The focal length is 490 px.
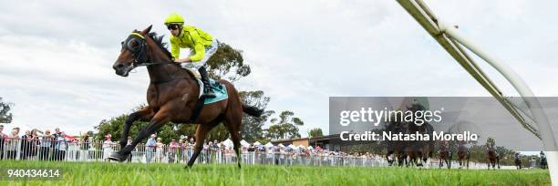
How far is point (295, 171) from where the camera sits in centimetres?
498

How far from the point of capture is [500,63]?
94.4 inches

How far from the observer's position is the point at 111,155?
5.71 metres

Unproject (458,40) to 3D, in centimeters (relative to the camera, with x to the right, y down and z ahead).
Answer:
(83, -24, 224)

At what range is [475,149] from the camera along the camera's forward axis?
27.3 m

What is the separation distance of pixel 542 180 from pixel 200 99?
6378 mm

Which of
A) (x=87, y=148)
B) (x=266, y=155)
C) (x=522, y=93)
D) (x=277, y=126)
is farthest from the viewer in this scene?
(x=277, y=126)

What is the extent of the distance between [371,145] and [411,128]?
445 inches

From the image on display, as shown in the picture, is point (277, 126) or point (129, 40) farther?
point (277, 126)

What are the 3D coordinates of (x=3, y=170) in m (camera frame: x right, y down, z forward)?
(-1.99, 0.56, 3.51)

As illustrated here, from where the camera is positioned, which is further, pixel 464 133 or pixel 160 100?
pixel 464 133

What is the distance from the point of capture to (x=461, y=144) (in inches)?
933

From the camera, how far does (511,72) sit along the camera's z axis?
242 centimetres

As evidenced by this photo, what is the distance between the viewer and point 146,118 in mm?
7004

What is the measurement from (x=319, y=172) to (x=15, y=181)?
2.92m

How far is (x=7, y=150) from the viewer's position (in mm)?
16078

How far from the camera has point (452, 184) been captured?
165 inches

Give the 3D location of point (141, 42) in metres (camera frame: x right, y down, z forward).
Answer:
(-1.92, -0.71, 6.78)

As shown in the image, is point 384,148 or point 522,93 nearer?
point 522,93

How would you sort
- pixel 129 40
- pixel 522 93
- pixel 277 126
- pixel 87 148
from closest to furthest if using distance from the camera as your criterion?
pixel 522 93
pixel 129 40
pixel 87 148
pixel 277 126

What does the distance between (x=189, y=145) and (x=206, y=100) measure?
61.9 ft

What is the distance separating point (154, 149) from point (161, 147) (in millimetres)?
443

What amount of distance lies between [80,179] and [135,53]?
14.1 ft
